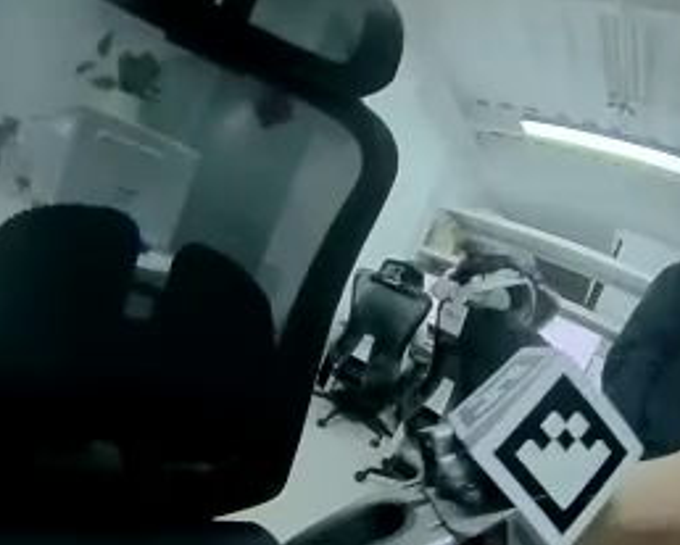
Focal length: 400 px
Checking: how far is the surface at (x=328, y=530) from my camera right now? Approx. 0.20 m
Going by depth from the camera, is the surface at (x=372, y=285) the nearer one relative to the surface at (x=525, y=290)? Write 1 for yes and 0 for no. 0
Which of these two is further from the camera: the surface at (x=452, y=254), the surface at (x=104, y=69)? The surface at (x=452, y=254)
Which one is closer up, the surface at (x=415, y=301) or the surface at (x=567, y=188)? The surface at (x=415, y=301)
